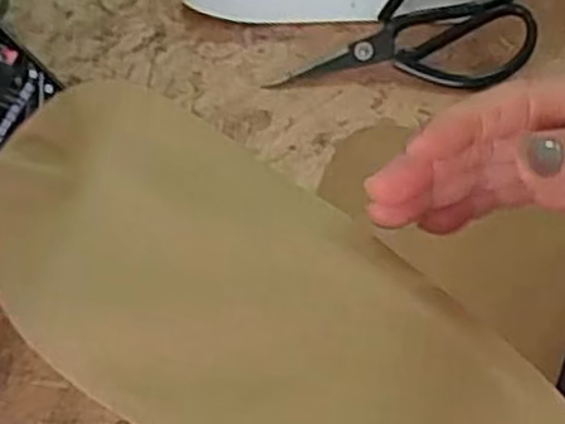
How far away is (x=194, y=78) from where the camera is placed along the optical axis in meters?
0.550

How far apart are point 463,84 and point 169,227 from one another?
27.7 centimetres

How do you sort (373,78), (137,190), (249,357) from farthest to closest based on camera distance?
(373,78)
(137,190)
(249,357)

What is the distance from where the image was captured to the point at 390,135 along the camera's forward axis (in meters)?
0.490

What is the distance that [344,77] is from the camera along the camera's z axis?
518 millimetres

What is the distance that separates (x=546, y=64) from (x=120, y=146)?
1.025 feet

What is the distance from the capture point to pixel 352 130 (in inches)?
19.56

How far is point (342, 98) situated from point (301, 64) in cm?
4.5

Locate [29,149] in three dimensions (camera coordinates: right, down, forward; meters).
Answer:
(-0.089, -0.022, 0.300)

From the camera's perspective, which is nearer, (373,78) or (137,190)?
(137,190)

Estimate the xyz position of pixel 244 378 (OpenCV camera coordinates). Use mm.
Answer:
(-12, 53, 251)

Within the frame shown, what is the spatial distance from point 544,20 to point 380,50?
11.6 centimetres

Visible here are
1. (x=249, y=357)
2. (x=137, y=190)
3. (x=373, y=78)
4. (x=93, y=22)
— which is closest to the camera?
(x=249, y=357)

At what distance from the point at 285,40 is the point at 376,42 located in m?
0.072

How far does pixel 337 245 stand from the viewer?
0.917ft

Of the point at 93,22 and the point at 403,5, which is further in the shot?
the point at 93,22

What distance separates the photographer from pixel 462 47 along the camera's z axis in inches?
20.40

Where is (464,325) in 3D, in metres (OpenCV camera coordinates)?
(0.064, 0.040, 0.268)

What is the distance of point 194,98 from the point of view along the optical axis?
21.10 inches

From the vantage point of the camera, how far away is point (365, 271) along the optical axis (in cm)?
27.3

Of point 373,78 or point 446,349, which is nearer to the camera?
point 446,349

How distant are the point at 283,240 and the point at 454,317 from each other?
0.218ft

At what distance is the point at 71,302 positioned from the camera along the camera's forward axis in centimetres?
26.9
